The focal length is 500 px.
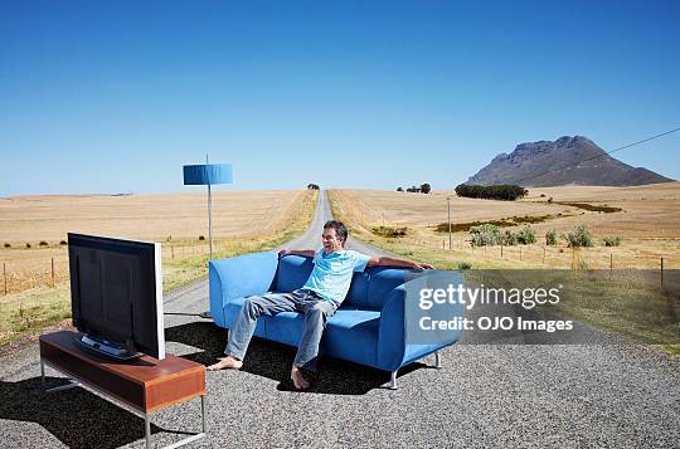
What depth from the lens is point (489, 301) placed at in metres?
8.27

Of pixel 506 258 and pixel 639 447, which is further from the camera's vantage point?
pixel 506 258

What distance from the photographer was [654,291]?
28.7 feet

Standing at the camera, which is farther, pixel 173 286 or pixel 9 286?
pixel 9 286

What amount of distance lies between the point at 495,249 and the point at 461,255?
6277 mm

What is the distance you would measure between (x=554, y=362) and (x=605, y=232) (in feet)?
103

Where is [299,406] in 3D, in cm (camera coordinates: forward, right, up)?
(398, -32, -144)

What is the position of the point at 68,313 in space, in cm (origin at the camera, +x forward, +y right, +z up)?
(718, -389, -128)

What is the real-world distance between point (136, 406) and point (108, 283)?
985 mm

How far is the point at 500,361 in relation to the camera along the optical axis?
5.08 metres

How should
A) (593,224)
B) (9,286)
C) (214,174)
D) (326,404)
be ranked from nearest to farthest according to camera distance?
(326,404) < (214,174) < (9,286) < (593,224)

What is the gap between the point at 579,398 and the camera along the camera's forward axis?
4099mm

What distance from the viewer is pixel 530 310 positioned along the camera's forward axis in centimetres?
752

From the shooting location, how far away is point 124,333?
3.60 meters

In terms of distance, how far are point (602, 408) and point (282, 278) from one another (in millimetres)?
3779

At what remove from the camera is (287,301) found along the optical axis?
5.21m

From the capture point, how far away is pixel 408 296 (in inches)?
169

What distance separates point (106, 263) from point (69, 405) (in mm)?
1288

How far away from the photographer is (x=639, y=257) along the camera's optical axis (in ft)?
61.4

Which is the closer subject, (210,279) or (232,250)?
(210,279)

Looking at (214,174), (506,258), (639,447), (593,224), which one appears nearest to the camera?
(639,447)

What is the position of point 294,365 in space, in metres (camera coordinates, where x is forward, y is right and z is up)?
(4.50, -0.41, -1.26)

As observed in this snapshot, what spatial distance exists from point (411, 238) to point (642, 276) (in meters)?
19.0
